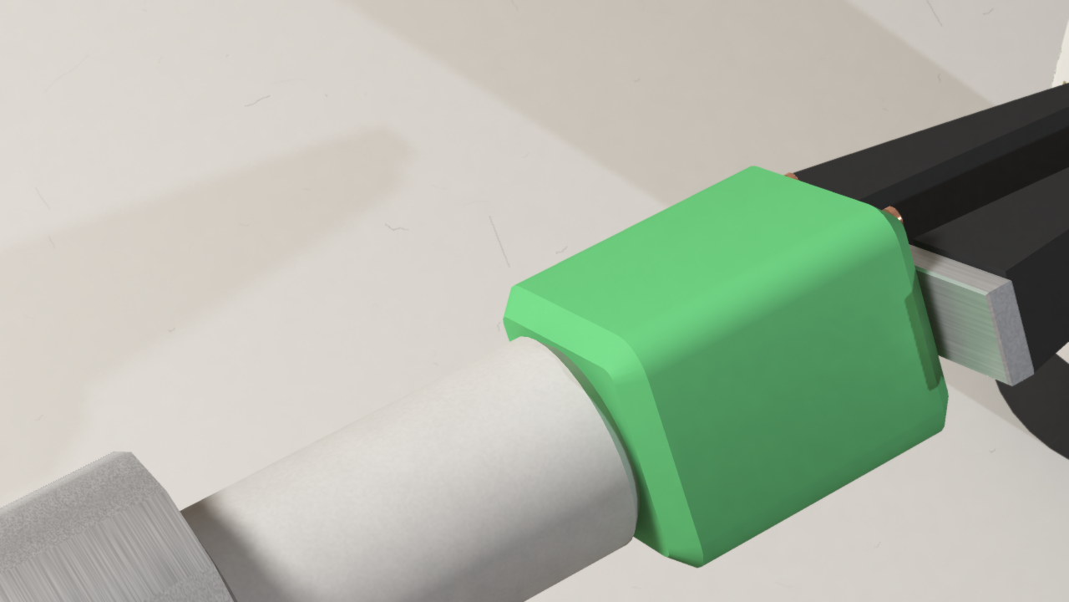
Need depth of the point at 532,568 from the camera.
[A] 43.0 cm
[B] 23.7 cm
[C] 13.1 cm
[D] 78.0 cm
A
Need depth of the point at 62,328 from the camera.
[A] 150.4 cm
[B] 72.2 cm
B
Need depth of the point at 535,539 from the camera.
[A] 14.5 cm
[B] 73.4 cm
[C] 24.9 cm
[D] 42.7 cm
D
